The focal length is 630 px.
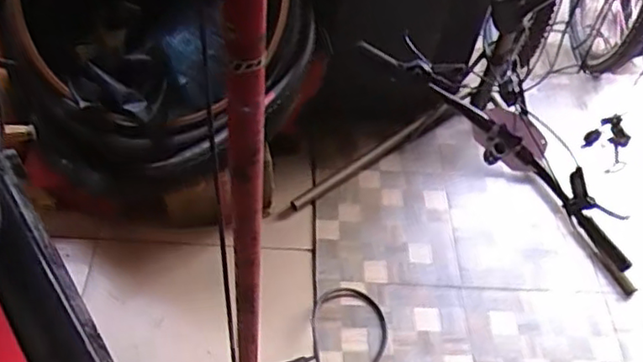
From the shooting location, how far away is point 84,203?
1.611 m

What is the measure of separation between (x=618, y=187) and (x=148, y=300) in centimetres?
136.8

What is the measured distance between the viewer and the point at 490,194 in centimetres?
191.8

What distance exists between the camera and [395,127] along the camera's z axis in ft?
6.417

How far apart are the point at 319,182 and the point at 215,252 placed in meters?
0.362

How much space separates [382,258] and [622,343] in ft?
2.141

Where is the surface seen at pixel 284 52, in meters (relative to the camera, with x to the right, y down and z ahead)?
(-0.084, -0.291, 1.440)

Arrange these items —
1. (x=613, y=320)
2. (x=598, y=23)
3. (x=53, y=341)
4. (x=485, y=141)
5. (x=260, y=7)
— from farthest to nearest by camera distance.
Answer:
(x=598, y=23) → (x=613, y=320) → (x=485, y=141) → (x=260, y=7) → (x=53, y=341)

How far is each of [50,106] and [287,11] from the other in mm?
594

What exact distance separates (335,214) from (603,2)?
1.215m

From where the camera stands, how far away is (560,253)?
1.791m

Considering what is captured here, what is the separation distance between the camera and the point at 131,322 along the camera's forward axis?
59.88 inches

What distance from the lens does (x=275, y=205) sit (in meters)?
1.785

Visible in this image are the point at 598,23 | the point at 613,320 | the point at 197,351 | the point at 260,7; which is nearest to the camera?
the point at 260,7

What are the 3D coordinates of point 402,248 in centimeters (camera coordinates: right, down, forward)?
(22.3, 18.7, 175.0)

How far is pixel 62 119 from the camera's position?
1479 millimetres

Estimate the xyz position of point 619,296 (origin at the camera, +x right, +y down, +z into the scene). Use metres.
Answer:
(0.810, 0.314, 1.726)

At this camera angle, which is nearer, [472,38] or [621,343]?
[621,343]

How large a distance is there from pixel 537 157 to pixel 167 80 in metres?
0.841

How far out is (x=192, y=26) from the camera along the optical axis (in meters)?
1.424

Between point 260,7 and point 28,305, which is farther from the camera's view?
point 260,7

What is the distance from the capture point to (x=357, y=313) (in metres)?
1.627
